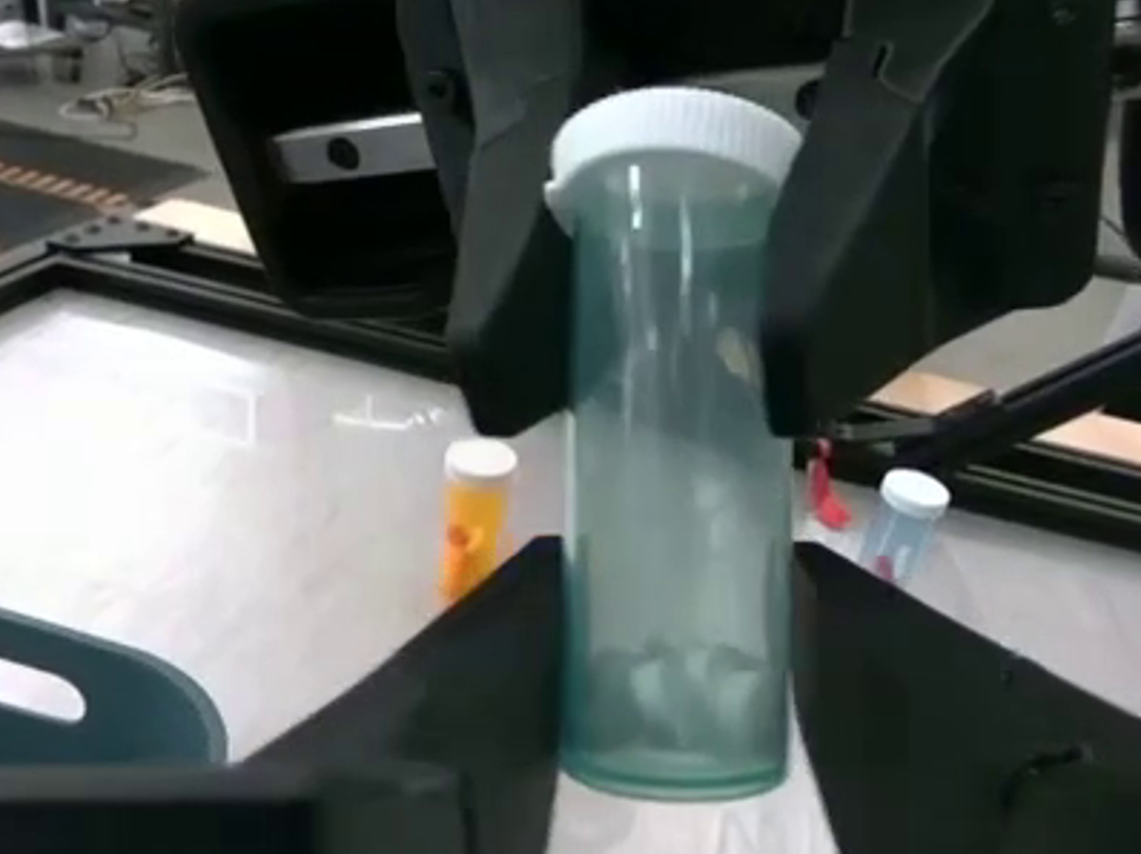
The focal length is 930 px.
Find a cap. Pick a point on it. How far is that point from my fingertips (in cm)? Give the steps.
Where the fingertips would meet: at (682, 578), depth: about 11.0 cm
Cap: at (675, 130), depth: about 9.0 cm
Forward = object depth - fingertip depth = 9.0 - 11.0 = -2.0 cm
Right of the fingertips: about -0.2 cm
Down from the fingertips: about -4.7 cm
Straight-line distance = sqrt(forward^2 + right^2 + down^2) = sqrt((-2.0)^2 + (-0.2)^2 + (-4.7)^2) = 5.1 cm
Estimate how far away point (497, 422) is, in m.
0.084
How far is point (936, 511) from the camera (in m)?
0.375
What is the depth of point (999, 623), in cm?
40.9
